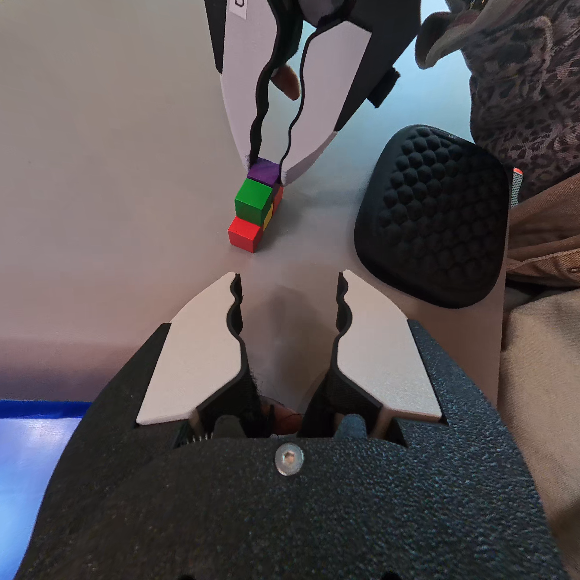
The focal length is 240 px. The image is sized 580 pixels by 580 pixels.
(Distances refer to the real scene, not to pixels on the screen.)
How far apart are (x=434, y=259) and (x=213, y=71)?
0.290 meters

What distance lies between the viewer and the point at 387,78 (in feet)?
0.413

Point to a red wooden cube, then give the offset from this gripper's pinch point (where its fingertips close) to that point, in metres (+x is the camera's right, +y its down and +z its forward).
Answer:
(244,233), offset (-0.033, -0.032, 0.032)

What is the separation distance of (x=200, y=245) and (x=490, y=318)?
244 millimetres

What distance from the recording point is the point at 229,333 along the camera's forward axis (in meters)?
0.086

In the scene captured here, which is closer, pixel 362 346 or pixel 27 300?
pixel 362 346

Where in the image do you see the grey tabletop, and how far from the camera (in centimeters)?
[110,188], 19.6 centimeters

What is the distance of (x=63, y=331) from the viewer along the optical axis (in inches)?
6.23

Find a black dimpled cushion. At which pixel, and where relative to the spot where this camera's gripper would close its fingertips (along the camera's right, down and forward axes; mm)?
(433, 216), offset (120, -53, 60)

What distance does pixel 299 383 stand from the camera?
6.57 inches

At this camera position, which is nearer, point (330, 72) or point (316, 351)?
point (330, 72)

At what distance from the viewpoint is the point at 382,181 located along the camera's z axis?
0.698 ft

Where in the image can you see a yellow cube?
(267, 219)

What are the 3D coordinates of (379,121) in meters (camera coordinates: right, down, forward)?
(0.097, -0.183, 0.264)

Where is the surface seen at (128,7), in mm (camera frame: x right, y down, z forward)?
(-179, -313, 270)

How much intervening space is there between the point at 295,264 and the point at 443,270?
11.6 cm

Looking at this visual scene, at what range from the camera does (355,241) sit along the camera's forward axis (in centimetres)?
20.6

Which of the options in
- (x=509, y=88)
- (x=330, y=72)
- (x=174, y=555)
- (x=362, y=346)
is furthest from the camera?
(x=509, y=88)

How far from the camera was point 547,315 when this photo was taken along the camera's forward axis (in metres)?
0.189

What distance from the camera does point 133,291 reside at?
17.2cm

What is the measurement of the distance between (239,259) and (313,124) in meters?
0.102
